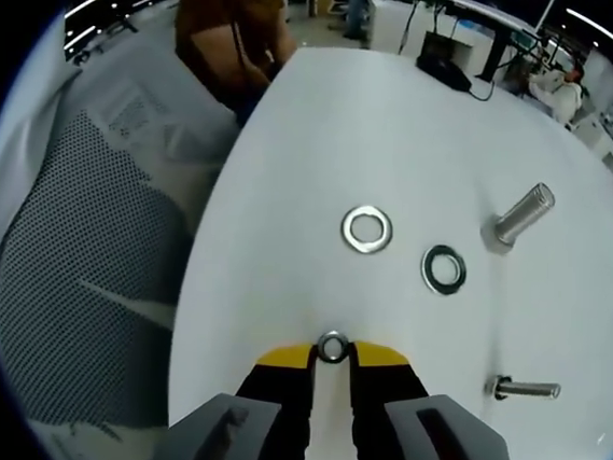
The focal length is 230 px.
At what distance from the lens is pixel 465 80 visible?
24.8 centimetres

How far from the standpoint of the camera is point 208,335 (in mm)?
128

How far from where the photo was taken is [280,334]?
0.413ft

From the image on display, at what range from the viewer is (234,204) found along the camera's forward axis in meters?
0.174

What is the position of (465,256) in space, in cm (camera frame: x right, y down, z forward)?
(11.6, 1.8, 13.7)

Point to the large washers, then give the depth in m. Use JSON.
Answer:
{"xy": [366, 228], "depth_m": 0.154}

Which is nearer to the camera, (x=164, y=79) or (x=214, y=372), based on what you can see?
(x=214, y=372)

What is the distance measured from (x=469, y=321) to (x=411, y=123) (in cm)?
20.0

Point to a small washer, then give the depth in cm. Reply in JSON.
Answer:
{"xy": [334, 348], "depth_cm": 11.9}

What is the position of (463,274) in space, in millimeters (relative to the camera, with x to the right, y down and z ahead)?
(109, 30, 130)

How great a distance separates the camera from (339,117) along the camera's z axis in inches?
8.51

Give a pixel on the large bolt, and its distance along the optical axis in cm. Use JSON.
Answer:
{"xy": [519, 219], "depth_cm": 10.6}

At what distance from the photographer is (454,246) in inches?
5.58

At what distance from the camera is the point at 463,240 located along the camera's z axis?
14.3 cm

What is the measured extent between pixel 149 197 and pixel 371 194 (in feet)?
0.614

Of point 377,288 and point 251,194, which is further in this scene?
point 251,194

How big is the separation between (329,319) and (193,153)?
0.202 metres

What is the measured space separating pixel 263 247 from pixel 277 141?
0.353 feet

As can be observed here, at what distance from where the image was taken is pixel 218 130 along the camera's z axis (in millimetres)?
233

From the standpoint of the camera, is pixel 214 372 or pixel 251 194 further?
pixel 251 194
